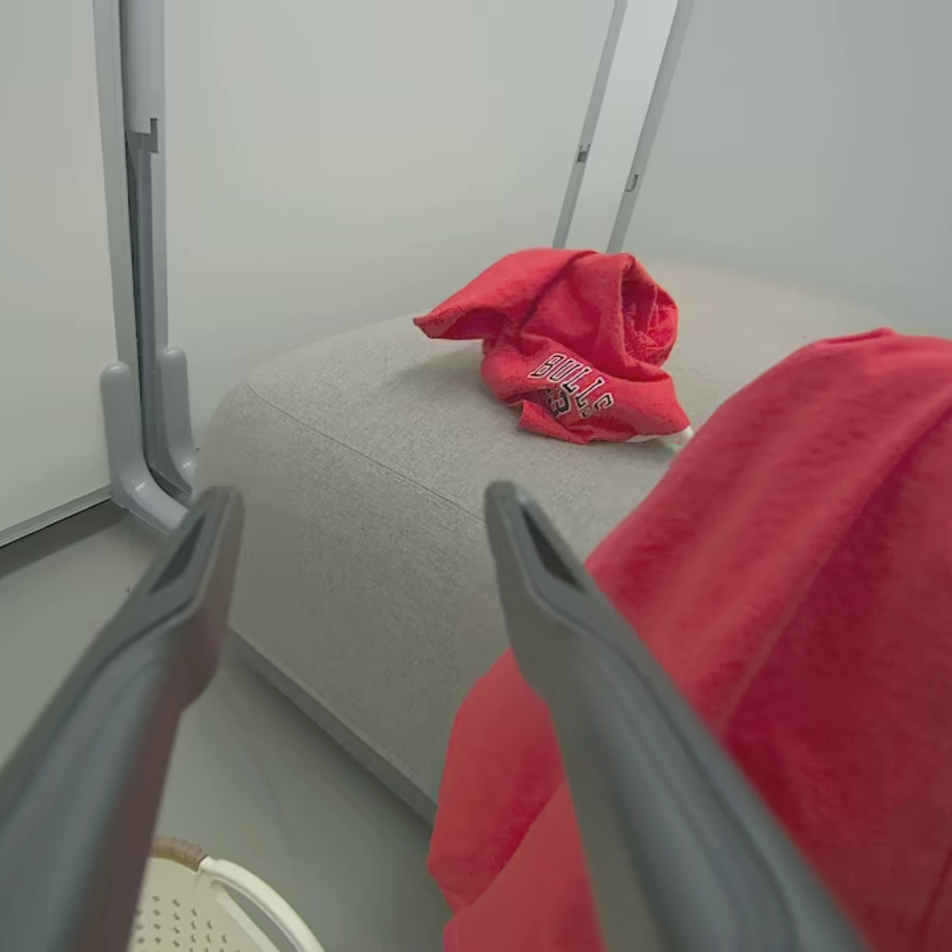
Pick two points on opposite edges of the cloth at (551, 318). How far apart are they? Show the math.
Physical span ≈ 13.7 cm
Edges: (550, 249), (553, 436)
Span in the image = √((553 - 550)² + (436 - 249)²) = 187 px
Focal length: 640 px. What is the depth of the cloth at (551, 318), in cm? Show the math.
Depth = focal length × physical span / span in the image = 640 × 13.7 / 187 = 46.9 cm
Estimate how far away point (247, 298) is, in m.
0.867
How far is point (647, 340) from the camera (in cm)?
46.1
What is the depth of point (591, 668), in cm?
6.5
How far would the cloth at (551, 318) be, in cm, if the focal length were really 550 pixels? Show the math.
Depth = focal length × physical span / span in the image = 550 × 13.7 / 187 = 40.3 cm
